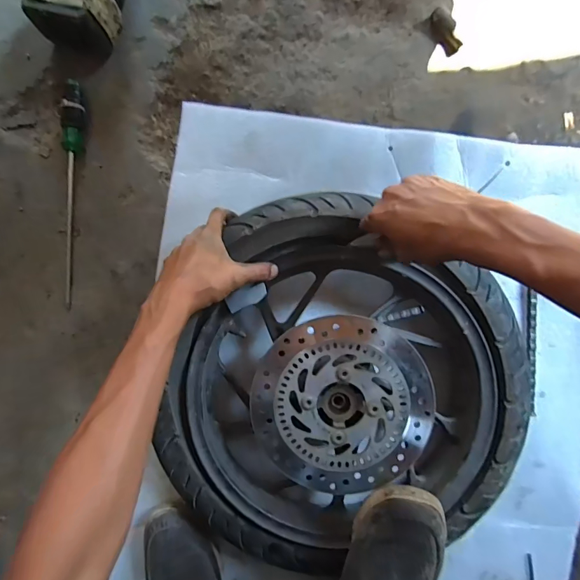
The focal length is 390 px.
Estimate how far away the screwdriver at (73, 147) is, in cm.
59.4
